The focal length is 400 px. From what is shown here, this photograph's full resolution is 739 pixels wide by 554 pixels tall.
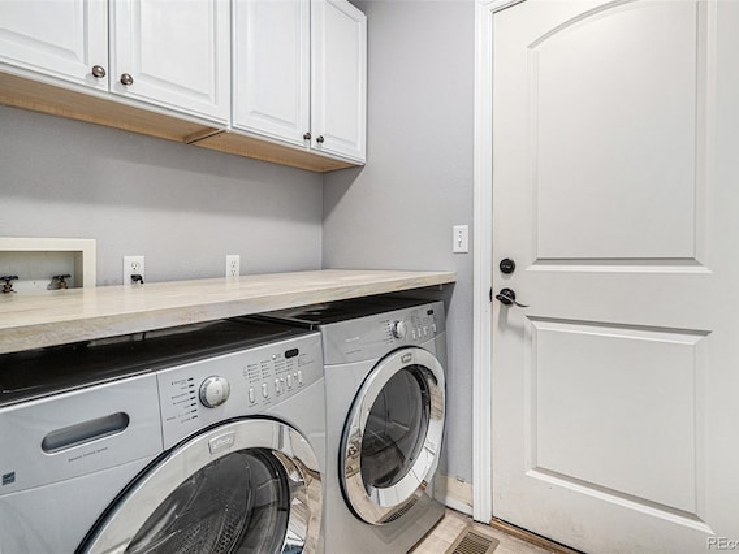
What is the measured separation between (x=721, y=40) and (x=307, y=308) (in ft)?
5.10

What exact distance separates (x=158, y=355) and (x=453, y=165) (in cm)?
137

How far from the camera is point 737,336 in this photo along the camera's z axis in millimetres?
1208

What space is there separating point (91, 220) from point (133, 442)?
975 millimetres

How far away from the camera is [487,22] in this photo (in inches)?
64.7

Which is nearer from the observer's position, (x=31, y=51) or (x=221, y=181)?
(x=31, y=51)

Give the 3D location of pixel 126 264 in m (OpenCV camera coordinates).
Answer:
(-0.87, -0.04, 1.46)

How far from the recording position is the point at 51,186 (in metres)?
1.30

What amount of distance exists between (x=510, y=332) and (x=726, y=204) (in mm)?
798

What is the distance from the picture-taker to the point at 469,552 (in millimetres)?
1497

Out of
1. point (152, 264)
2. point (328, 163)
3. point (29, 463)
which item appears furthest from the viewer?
point (328, 163)

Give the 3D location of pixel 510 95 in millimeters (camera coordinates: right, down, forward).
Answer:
(564, -725, 1597)

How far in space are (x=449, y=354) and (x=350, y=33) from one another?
157 cm

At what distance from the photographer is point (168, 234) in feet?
5.18

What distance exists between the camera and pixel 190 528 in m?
0.93

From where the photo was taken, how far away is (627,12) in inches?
53.0

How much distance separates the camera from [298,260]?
2099mm

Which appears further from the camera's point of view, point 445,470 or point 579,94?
point 445,470

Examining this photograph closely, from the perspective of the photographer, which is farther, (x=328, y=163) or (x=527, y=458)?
(x=328, y=163)

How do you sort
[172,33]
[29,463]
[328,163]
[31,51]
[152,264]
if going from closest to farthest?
[29,463] < [31,51] < [172,33] < [152,264] < [328,163]

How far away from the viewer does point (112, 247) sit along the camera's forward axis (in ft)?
4.68

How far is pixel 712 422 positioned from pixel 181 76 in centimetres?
200

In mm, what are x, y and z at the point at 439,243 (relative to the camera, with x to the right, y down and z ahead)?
(314, -149, 1802)
